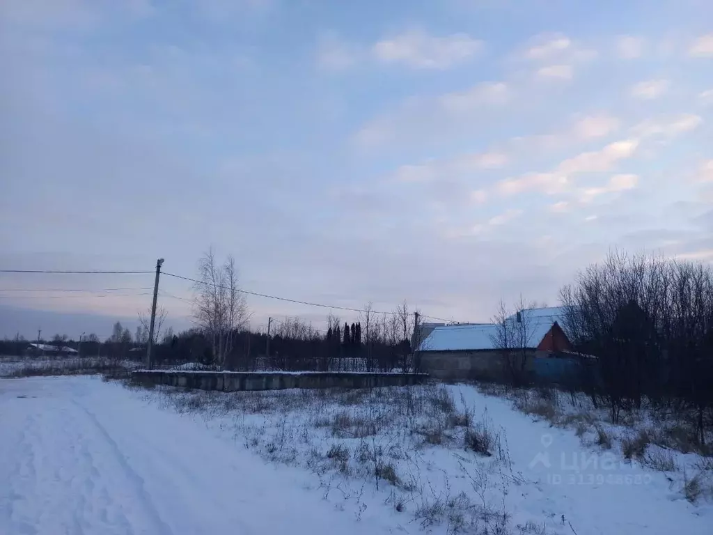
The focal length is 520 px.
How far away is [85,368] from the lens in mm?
42281

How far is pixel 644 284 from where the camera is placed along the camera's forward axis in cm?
1602

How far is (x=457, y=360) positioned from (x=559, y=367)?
601 inches

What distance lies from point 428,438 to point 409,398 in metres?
8.83

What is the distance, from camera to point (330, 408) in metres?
16.1

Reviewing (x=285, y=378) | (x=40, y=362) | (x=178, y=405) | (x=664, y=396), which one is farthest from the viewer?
(x=40, y=362)

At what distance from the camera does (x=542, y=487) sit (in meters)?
7.40

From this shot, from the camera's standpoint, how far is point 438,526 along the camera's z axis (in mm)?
5633

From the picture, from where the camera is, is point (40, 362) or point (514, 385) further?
point (40, 362)

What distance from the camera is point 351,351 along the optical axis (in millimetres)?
63625

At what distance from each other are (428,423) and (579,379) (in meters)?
6.65

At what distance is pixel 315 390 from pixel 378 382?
298 inches

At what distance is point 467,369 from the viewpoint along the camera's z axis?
42969 mm

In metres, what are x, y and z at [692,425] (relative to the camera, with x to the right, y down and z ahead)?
(6.62, 3.12, 10.26)

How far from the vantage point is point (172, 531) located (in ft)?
16.2

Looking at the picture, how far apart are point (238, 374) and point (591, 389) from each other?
15954mm

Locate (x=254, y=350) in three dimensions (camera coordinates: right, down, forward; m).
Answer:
(-10.97, 8.95, 55.97)

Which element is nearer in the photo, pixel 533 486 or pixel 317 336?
pixel 533 486

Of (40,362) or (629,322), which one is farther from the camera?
(40,362)

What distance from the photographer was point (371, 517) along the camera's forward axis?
5.81 m

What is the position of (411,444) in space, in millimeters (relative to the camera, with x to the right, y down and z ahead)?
(1067, 3402, 10031)

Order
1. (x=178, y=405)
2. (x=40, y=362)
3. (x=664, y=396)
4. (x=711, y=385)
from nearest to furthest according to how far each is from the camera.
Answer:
(x=711, y=385) < (x=664, y=396) < (x=178, y=405) < (x=40, y=362)

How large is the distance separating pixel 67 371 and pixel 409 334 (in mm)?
27155
